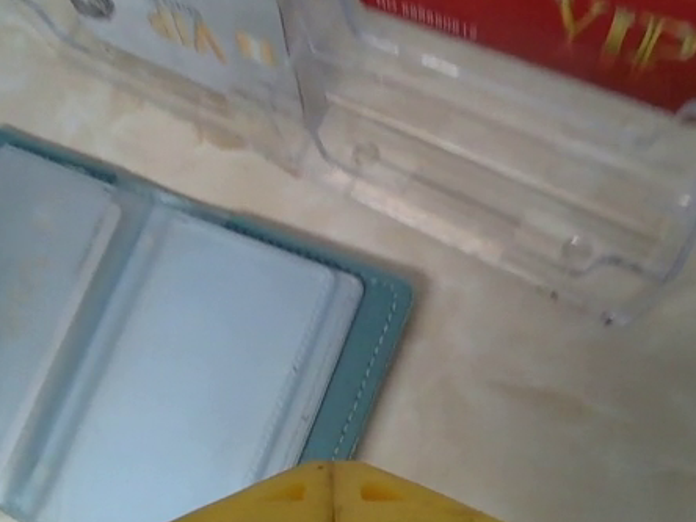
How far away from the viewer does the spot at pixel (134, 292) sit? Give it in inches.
The spot at pixel (134, 292) sits about 6.7 in away.
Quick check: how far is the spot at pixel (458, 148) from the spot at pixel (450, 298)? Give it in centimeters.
Roughly 4.1 cm in a straight line.
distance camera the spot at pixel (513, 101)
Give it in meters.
The camera is 0.167 m from the spot at pixel (513, 101).
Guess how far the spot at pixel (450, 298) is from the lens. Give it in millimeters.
Maybe 161 mm.
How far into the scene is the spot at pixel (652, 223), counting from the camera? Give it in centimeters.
It's 15.3 cm away.
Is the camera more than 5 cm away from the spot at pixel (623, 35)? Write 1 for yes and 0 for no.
1
